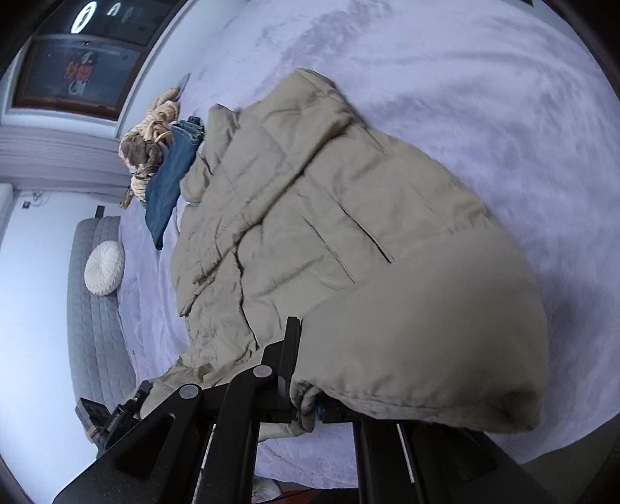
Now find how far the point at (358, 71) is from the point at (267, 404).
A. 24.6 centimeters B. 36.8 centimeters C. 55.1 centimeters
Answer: B
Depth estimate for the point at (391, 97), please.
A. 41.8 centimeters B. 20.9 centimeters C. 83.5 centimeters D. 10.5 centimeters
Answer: B
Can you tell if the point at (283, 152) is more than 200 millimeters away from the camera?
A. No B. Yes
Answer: B
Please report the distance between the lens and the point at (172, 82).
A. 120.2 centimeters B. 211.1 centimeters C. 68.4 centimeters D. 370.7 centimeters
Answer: A
